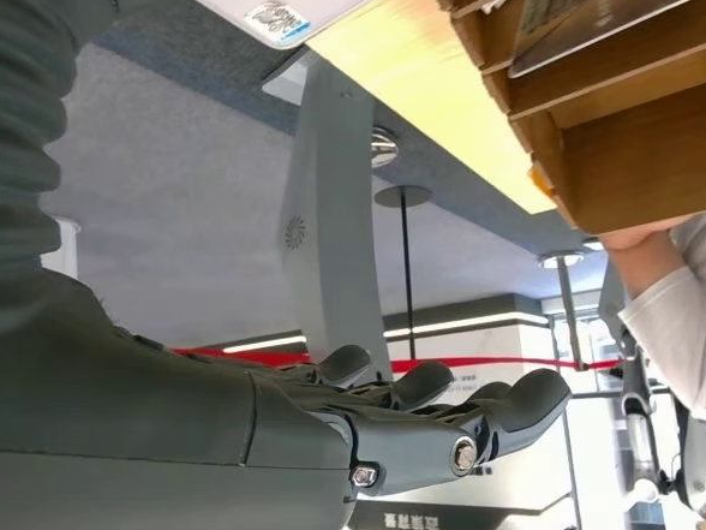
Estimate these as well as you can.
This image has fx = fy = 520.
depth at pixel (353,47): 0.33 m
depth to pixel (138,77): 1.63 m
pixel (591,140) depth value: 0.26 m
distance camera to pixel (600,184): 0.25 m
